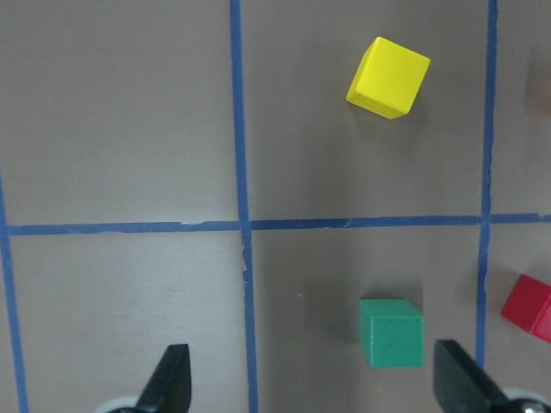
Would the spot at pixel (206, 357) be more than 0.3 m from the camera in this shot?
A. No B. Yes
B. Yes
